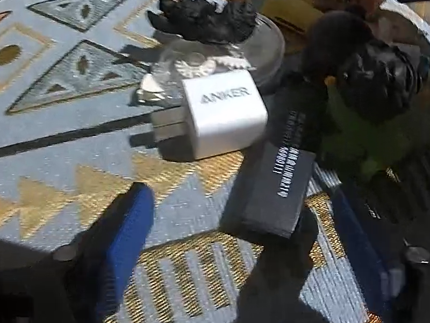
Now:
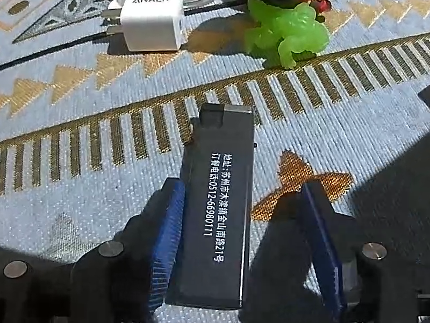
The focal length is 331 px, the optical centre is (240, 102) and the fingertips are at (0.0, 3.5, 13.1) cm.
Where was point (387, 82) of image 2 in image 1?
out of view
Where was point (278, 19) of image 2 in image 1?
[367, 132]
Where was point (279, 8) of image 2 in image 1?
[370, 120]
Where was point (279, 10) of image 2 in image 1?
[370, 122]
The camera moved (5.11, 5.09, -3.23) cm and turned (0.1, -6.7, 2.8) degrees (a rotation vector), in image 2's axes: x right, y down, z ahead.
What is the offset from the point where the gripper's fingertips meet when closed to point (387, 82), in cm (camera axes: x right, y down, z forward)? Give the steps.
In image 1: out of view, so can't triangulate
Estimated depth ≈ 16.5 cm
Right of the camera ≈ 7.9 cm
Down from the camera ≈ -1.1 cm
From the fingertips = (right, down, depth) - fingertips = (7.9, -1.1, 16.5) - (0.0, 3.5, 13.1) = (7.9, -4.6, 3.4) cm
Would closing now pinch that exact spot? no
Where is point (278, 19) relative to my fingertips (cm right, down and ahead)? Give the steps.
In image 1: (367, 132)
Lens distortion: small
Without the rotation = (367, 132) rotated by (-0.1, 6.7, -2.8) degrees = (415, 127)
Shift in x = 415 - 278 = 137 px
Pixels from centre = 415 - 240 = 175 px
Depth = (focal length * move right - pixels from centre * move ahead) / shift = (331 * 5.11 - 175 * (-3.23)) / 137 = (1691.41 - (-565.25)) / 137 = 2256.66 / 137 = 16.5 cm
Right of the camera ≈ 2.0 cm
Down from the camera ≈ -4.3 cm
From the fingertips = (right, down, depth) - fingertips = (2.0, -4.3, 16.5) - (0.0, 3.5, 13.1) = (2.0, -7.8, 3.4) cm
Would closing now pinch that exact spot? no
